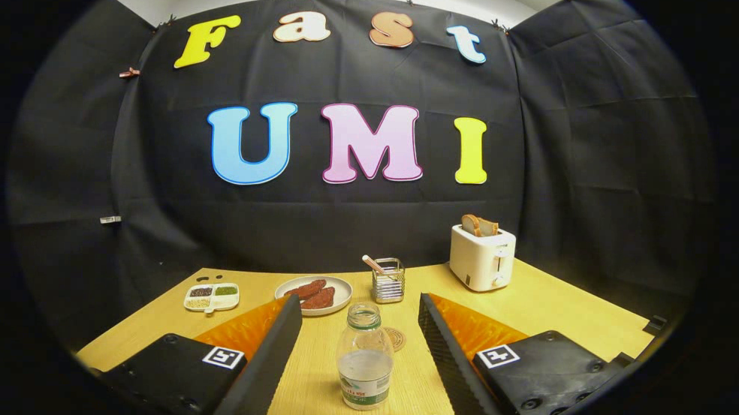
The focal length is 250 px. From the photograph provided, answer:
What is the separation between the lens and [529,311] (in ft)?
1.402

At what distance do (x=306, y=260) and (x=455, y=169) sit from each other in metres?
0.670

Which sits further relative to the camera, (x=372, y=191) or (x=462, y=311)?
(x=372, y=191)

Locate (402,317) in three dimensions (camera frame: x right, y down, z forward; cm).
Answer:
(7.1, 27.3, 47.9)

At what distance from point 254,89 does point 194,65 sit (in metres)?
0.342

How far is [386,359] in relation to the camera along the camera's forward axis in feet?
0.679

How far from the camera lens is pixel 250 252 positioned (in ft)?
2.444

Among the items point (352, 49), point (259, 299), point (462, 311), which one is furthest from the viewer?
point (352, 49)

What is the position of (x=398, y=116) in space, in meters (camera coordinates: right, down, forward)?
(0.104, -0.370, 0.817)

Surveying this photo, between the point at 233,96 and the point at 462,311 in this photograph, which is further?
the point at 233,96

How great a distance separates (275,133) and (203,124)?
10.97 inches

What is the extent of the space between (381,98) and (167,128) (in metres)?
0.812

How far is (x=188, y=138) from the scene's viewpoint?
25.69 inches

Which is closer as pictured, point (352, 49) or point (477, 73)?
point (352, 49)

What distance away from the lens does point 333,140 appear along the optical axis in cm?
77.3

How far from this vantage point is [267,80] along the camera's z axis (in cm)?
69.8

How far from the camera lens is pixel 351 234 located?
0.811m

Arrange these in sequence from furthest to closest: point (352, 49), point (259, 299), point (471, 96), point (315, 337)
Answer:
point (471, 96) > point (352, 49) > point (259, 299) > point (315, 337)

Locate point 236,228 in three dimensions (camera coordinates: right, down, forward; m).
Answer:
(-0.438, 0.084, 0.726)

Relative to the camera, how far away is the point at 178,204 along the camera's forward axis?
26.42 inches

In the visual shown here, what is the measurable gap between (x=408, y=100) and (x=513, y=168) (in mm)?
602

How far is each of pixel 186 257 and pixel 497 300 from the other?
1.000m

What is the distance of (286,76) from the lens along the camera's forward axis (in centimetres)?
71.3
